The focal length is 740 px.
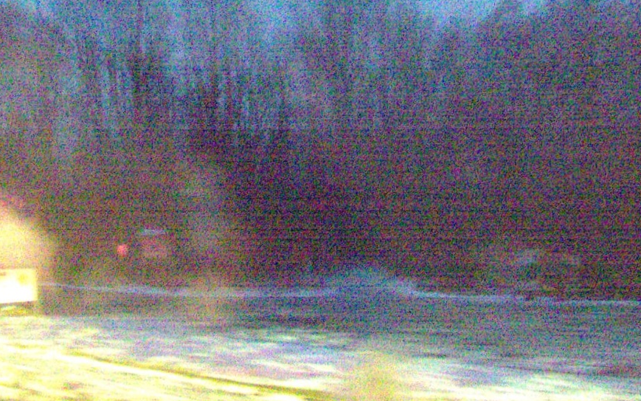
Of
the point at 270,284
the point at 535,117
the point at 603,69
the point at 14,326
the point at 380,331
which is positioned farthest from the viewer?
the point at 535,117

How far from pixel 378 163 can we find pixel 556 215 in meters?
15.2

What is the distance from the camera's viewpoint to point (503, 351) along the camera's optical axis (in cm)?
1169

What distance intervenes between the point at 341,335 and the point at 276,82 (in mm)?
38662

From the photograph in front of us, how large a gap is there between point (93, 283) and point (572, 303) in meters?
20.5

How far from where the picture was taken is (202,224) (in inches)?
1367

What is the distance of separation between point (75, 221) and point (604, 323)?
24.4m

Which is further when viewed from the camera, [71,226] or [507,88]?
[507,88]

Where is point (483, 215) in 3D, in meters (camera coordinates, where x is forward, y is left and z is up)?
(45.21, -9.63, -0.90)

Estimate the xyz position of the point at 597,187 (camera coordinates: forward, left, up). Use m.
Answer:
(53.52, -19.14, 0.82)

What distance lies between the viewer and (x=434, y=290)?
122 feet

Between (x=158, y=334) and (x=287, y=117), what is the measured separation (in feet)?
155

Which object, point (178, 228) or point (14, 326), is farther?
point (178, 228)

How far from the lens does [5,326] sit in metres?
12.7

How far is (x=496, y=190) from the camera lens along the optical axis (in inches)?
1653

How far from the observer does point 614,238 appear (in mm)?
43543

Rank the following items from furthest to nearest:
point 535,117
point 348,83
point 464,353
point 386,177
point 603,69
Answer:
point 386,177, point 348,83, point 535,117, point 603,69, point 464,353

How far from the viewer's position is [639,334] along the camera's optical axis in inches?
574

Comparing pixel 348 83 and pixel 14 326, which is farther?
pixel 348 83

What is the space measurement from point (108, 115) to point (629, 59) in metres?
41.8

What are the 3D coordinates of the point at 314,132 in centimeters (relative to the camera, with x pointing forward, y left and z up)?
(6299, 60, 559)

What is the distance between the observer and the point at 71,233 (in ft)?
117

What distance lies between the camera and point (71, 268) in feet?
119
